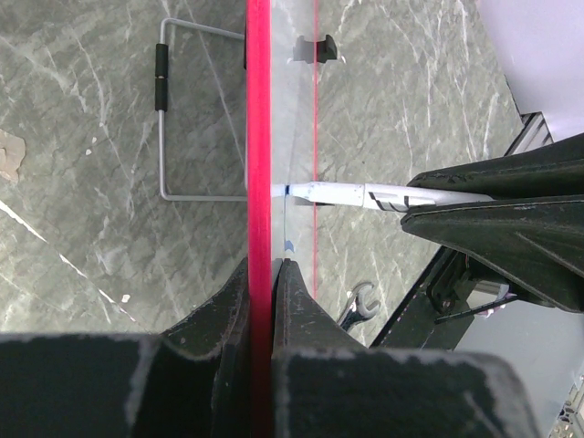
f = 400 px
Looking at this photo, what's the depth of pixel [166, 265]? roughly 13.4 inches
Quick one: depth of pixel [63, 300]? roughly 11.8 inches
Give the 3D distance separating pixel [166, 265] and pixel [575, 142]. roughly 11.8 inches
Compare the depth of pixel [400, 203] and pixel [234, 264]. Which is farther? pixel [234, 264]
Give me the depth of pixel [571, 155]. roughly 5.0 inches
what is distance of pixel [537, 161] to the camera roughly 5.2 inches
Now find how far pixel [234, 264] is from pixel [63, 300]. roughly 5.7 inches
Could you estimate how far pixel [575, 142] is from the camera? roughly 5.1 inches
